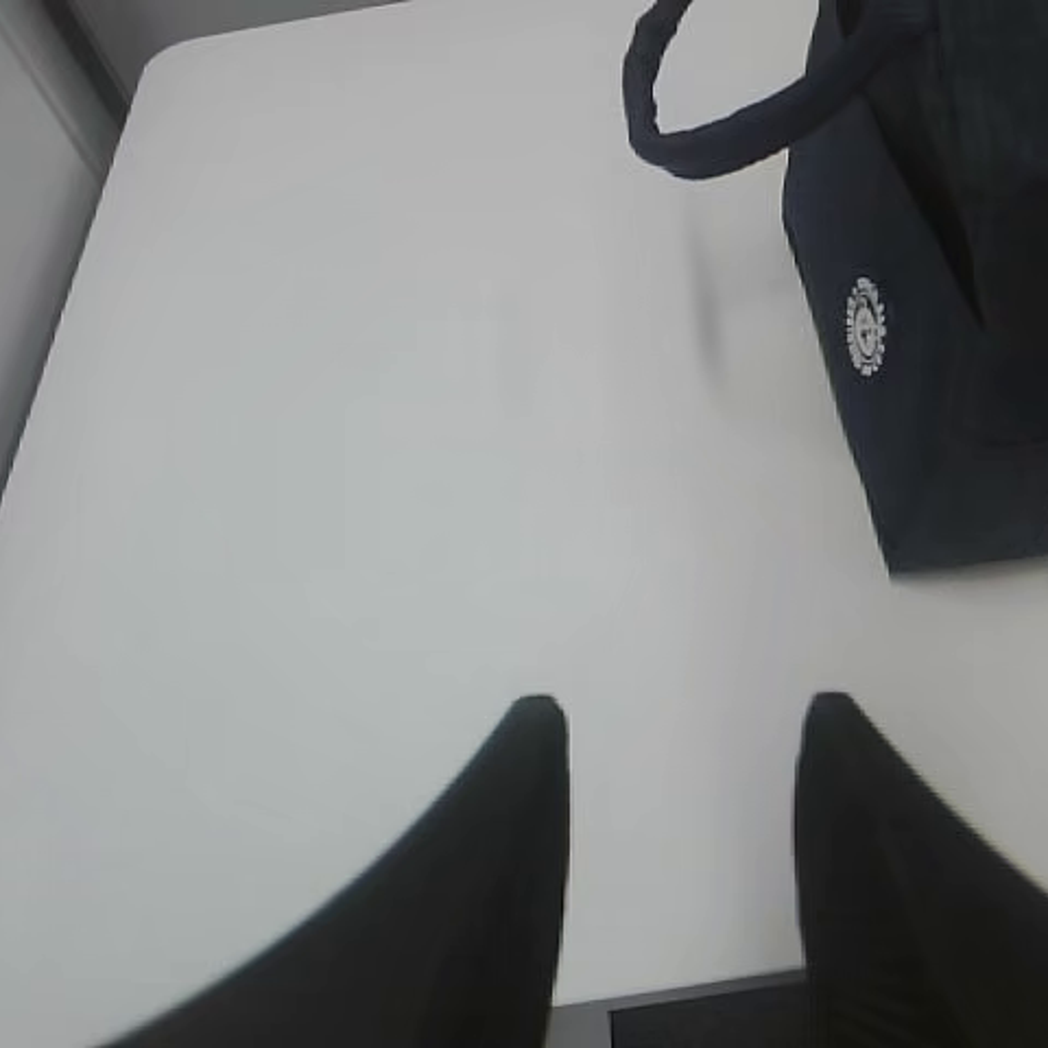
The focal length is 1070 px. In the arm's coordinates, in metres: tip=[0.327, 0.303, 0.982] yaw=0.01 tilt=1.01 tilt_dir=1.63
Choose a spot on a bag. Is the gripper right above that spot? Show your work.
Bag: pixel (1009, 287)
Where the gripper would land: below the picture
Offset right in the picture ~ 0.084 m
Offset up in the picture ~ 0.177 m
Picture right, in the arm's axes = (cos(yaw), sin(yaw)) = (cos(0.01), sin(0.01)) = (1.000, 0.010)
Picture up, in the arm's axes = (-sin(yaw), cos(yaw)) = (-0.010, 1.000)
Move = offset right * picture right + offset up * picture up = 0.084 * (1.000, 0.010) + 0.177 * (-0.010, 1.000) = (0.082, 0.178) m
Goal = tip + move = (0.327, 0.303) + (0.082, 0.178) = (0.409, 0.481) m
Distance to move = sqrt(0.082**2 + 0.178**2) = 0.196 m
Lined up (within 0.02 m)? 0.196 >= 0.02, so no
